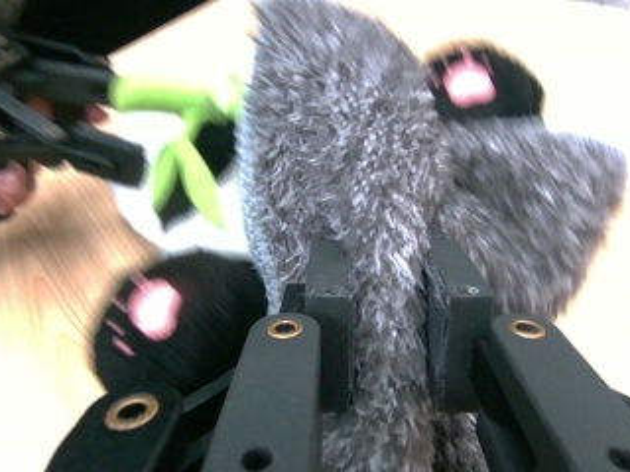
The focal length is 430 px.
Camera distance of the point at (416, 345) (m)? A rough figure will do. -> About 0.08 m
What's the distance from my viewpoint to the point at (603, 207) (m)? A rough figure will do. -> About 0.09 m
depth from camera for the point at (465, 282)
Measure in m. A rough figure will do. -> About 0.07 m
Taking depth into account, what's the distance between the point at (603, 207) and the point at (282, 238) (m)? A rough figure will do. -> About 0.07 m
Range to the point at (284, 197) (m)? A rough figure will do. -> About 0.10 m
